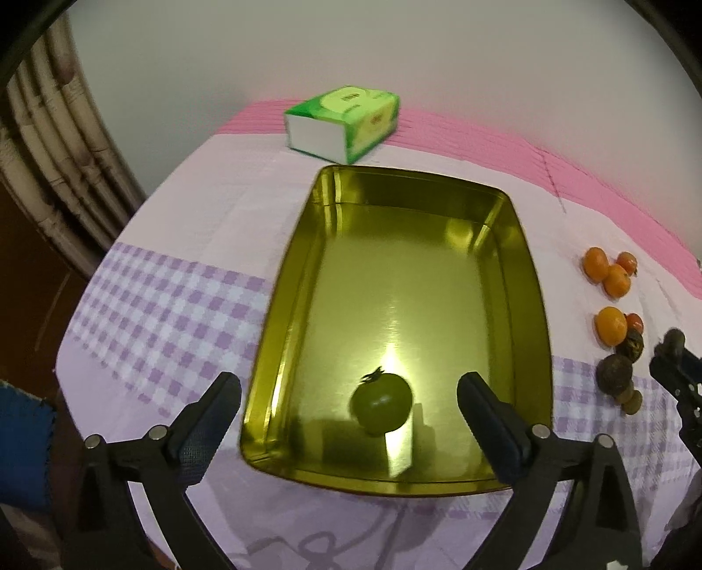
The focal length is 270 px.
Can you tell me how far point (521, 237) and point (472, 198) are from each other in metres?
0.064

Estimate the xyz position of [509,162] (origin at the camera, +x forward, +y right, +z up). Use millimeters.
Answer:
(311, 237, 200)

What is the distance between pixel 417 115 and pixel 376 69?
10.7 centimetres

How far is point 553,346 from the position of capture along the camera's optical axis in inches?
7.17

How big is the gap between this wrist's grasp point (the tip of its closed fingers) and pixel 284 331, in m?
0.065

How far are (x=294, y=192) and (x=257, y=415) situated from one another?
22.3 centimetres

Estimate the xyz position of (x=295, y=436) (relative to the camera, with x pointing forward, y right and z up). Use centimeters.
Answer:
(15.9, -3.5, -9.1)

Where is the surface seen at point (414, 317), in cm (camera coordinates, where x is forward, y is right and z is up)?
(19.8, 4.9, -1.5)

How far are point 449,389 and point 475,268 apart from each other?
10.9cm

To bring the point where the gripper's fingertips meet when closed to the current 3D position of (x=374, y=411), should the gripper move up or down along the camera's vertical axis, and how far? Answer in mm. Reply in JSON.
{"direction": "down", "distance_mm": 28}

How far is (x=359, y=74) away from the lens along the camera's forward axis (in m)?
0.345

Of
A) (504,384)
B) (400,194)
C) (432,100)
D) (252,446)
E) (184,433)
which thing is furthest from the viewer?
(432,100)

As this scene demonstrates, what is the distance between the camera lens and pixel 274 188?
0.901ft

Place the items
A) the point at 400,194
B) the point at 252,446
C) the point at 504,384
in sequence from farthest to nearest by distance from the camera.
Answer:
the point at 400,194, the point at 504,384, the point at 252,446

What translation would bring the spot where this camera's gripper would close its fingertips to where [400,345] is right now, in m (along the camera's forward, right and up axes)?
(0.058, 0.037, 0.001)

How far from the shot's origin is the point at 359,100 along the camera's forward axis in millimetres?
266

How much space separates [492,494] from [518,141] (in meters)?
0.498

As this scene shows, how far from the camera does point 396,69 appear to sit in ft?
1.055

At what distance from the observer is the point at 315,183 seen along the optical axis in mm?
206

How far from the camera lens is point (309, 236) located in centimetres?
21.2

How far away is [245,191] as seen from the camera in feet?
0.904

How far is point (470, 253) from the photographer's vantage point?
22.6 cm

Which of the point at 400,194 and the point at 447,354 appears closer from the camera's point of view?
the point at 447,354

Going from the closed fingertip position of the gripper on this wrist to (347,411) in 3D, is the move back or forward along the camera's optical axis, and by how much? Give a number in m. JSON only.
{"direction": "forward", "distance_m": 0.036}

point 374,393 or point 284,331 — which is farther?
point 284,331

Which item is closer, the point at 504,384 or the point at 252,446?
the point at 252,446
